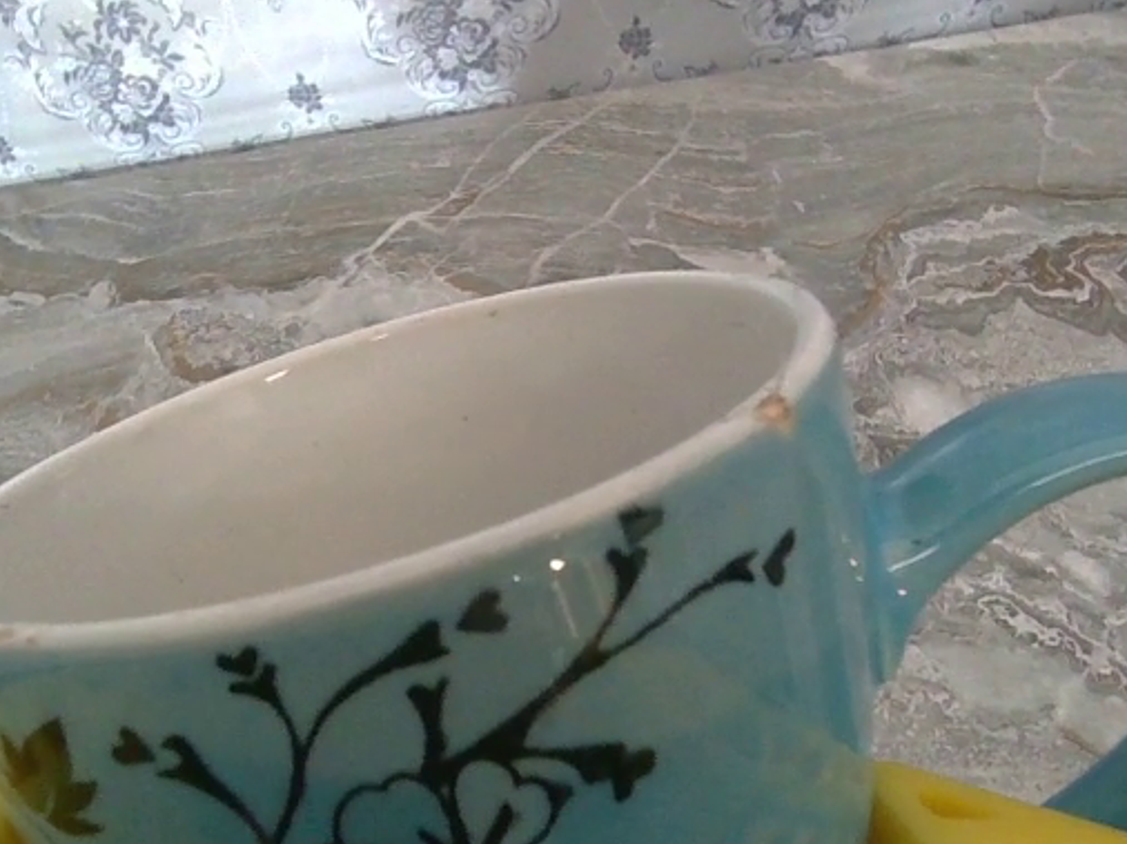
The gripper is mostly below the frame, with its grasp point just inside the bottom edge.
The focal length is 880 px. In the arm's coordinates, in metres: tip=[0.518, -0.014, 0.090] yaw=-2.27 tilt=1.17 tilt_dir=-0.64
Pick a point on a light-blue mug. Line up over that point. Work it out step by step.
Light-blue mug: at (397, 800)
Spot straight below the gripper: (464, 815)
Error right in the picture: about 0.000 m
Error up in the picture: about -0.011 m
Picture right, in the arm's axes = (cos(yaw), sin(yaw)) = (cos(-2.27), sin(-2.27)) = (-0.644, -0.765)
Picture up, in the arm's axes = (-sin(yaw), cos(yaw)) = (0.765, -0.644)
Move = error right * picture right + error up * picture up = 0.000 * (-0.644, -0.765) + (-0.011) * (0.765, -0.644) = (-0.008, 0.007) m
Goal = tip + move = (0.518, -0.014) + (-0.008, 0.007) = (0.510, -0.007) m
Length of the move = sqrt((-0.008)^2 + 0.007^2) = 0.011 m
Lined up before the move (within 0.02 m)? 0.011 < 0.02, so yes
